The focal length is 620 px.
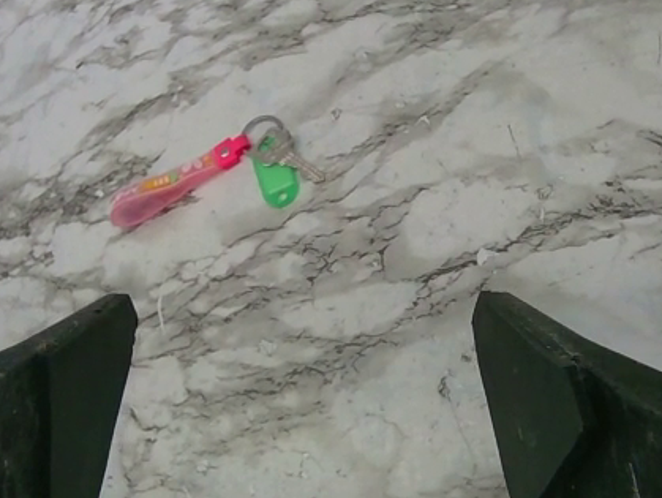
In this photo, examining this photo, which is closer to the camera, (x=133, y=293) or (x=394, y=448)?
(x=394, y=448)

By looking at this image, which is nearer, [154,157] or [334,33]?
[334,33]

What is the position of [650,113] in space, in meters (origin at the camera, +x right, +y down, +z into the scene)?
(0.153, -0.065, 0.293)

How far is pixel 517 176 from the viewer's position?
1.017ft

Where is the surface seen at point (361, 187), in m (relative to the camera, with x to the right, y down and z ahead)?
(0.017, -0.035, 0.348)

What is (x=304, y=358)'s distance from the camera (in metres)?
0.32

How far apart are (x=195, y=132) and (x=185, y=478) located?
0.22 meters

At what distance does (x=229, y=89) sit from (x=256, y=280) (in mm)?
150

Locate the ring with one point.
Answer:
[264, 133]

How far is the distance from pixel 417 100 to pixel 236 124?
0.13 metres

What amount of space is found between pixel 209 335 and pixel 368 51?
0.650ft

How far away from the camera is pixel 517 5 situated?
0.35 metres

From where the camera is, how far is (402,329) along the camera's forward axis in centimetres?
30.5

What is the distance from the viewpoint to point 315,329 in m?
0.33

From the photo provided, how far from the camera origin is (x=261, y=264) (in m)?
0.36

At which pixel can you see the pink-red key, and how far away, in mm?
[174,190], 399 mm

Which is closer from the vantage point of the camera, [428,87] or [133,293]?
[428,87]

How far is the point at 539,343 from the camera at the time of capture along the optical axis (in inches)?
4.28

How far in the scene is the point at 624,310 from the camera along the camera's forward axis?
0.870 feet

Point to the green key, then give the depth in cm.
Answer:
(275, 184), 37.2 cm
